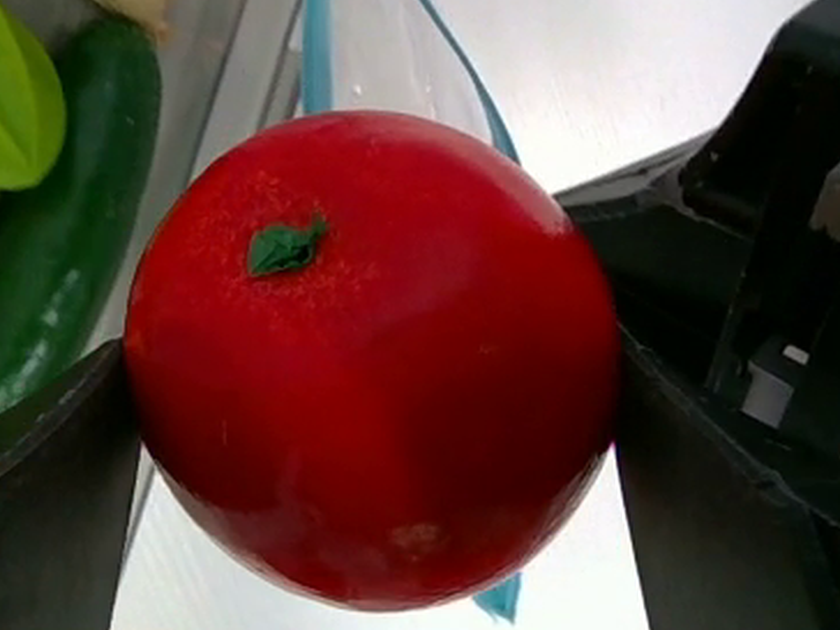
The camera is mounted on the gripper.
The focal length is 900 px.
Question: Is the cucumber closer to the image's right edge than to its left edge?
Answer: No.

Question: If the cucumber were pulled directly toward the red toy tomato at x=372, y=356, would it move to the left or right in the image?
Answer: Right.

Question: For which would a laser rangefinder at the camera measure a shorter light flight time: the red toy tomato at x=372, y=356 or the cucumber?
Answer: The red toy tomato.

Question: Pulled directly away from the camera, would the cucumber lead the way ahead of the red toy tomato at x=372, y=356?
Answer: Yes.

